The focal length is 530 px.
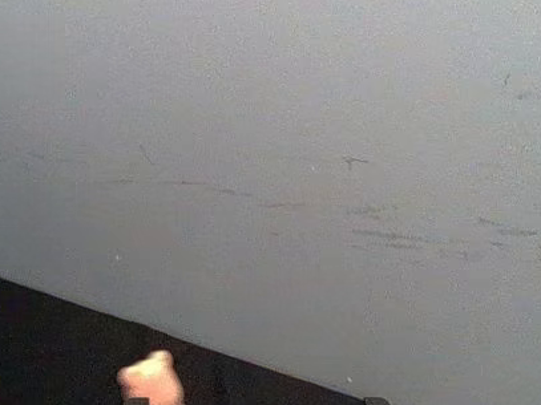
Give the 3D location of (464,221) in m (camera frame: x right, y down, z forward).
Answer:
(0.149, 0.015, 0.414)

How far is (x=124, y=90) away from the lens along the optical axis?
21.31 inches

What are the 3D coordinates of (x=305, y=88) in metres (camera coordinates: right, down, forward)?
(0.028, -0.095, 0.451)

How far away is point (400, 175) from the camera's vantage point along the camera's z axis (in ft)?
1.410

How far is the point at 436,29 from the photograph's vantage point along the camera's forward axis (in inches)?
15.60

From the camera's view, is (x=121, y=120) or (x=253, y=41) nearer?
(x=253, y=41)

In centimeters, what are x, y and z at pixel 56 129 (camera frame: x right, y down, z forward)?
(-24.9, -8.5, 60.0)

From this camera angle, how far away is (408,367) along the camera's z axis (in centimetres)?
46.0

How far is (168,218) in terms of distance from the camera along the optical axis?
21.74 inches

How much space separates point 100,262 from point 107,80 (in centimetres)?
21.4

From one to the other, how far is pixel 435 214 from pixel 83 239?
1.350 ft

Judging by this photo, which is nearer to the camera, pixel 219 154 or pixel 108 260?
pixel 219 154

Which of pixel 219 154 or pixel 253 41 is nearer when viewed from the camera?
pixel 253 41

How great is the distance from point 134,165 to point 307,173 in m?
0.199

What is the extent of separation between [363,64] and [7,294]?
0.538 m

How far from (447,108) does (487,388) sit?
0.230 meters

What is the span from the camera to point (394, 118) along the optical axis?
0.423m

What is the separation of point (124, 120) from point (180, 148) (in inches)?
2.98

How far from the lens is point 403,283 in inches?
17.59

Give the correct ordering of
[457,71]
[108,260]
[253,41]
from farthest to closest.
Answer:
[108,260] > [253,41] > [457,71]

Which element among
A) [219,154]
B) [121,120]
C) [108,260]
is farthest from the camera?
[108,260]

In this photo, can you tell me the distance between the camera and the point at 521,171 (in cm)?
38.9

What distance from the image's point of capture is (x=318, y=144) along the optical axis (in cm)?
45.6
